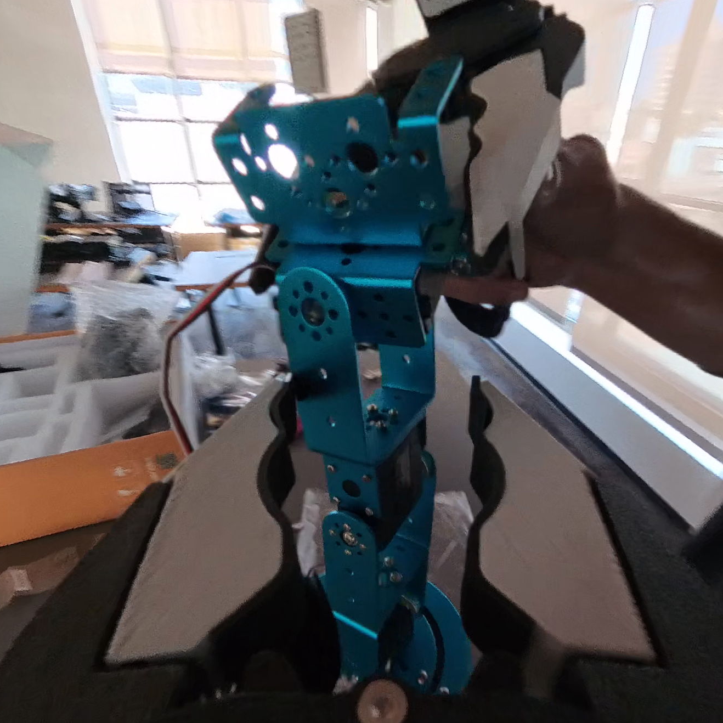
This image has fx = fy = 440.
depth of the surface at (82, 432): 18.5 in
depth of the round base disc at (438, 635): 9.5 in
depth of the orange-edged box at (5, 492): 15.4 in
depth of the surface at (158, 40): 216.8 in
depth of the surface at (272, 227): 5.5 in
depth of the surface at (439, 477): 19.0 in
